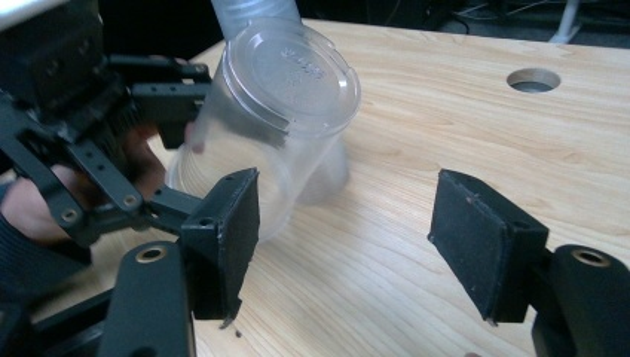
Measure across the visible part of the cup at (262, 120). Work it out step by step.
Physical size: about 4.7 cm
Endpoints: (211, 89), (323, 157)
Size in pixels = sqrt((323 - 211)^2 + (157 - 89)^2) = 131 px
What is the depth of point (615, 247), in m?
0.21
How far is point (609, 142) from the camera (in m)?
0.27
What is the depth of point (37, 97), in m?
0.14
